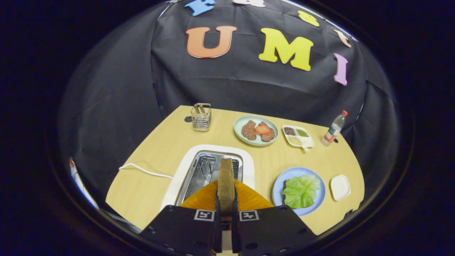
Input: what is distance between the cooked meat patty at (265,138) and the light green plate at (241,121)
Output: As the crow flies, the cooked meat patty at (265,138) to the light green plate at (241,121) is 15.1 cm.
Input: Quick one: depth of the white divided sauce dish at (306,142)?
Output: The z-distance from the camera to the white divided sauce dish at (306,142) is 44.1 cm.
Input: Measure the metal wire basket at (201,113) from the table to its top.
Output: In this pose, the height of the metal wire basket at (201,113) is 13.0 cm.
